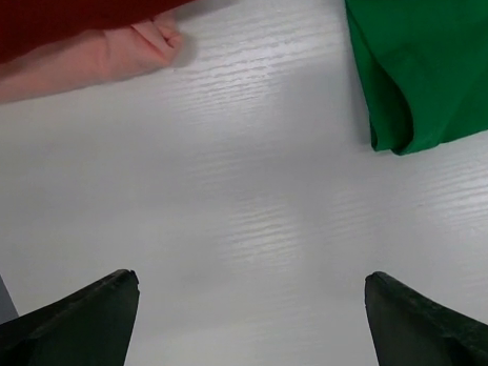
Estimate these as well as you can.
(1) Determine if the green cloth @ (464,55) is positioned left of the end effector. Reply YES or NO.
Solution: NO.
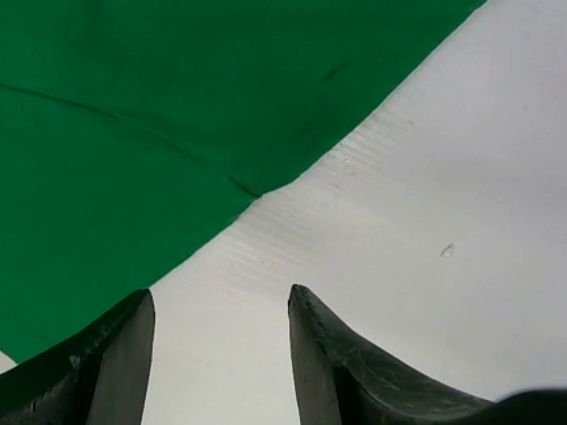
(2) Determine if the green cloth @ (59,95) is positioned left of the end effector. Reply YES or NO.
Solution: YES.
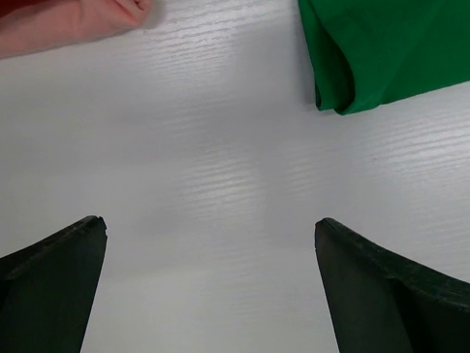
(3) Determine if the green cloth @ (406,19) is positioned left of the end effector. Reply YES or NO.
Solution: NO.
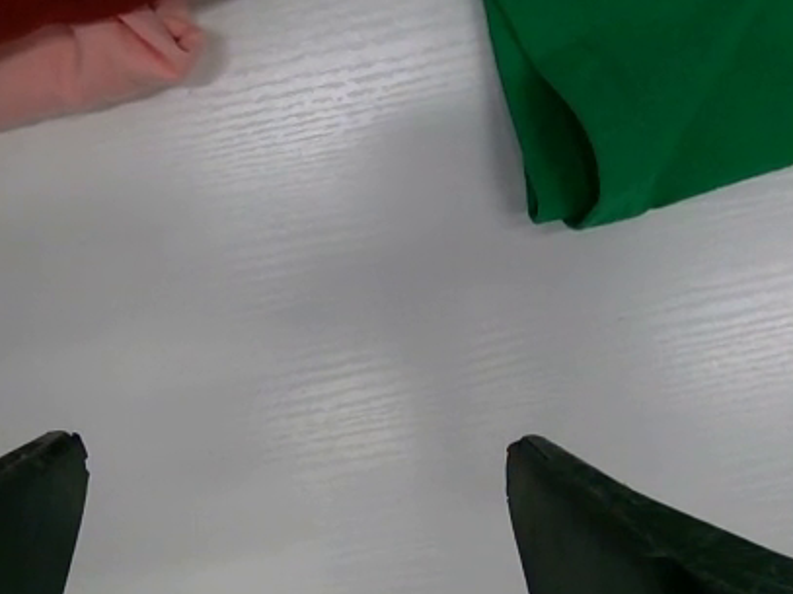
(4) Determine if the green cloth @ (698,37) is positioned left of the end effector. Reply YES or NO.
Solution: NO.
